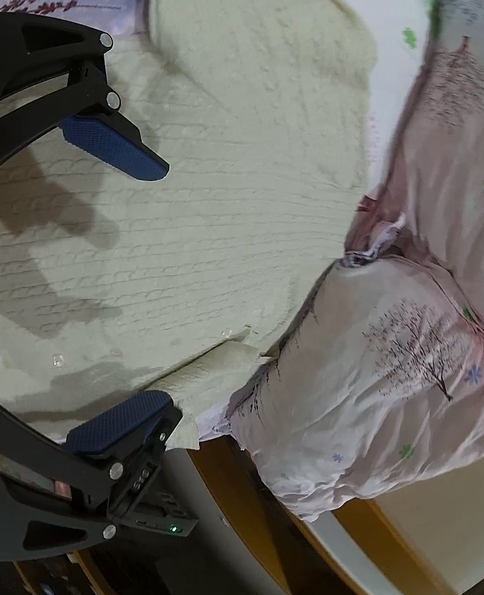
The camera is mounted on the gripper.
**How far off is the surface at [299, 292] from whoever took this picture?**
about 11.5 inches

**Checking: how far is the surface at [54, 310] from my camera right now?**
about 5.5 inches

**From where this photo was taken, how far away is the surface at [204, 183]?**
about 5.5 inches

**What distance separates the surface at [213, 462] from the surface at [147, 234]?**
about 70.5 inches

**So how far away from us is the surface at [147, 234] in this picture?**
about 5.7 inches

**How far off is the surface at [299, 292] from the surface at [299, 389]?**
about 5.4 inches

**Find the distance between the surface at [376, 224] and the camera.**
about 10.0 inches

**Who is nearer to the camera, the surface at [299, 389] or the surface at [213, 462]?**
the surface at [299, 389]

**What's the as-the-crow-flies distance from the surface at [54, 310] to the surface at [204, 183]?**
about 5.2 inches

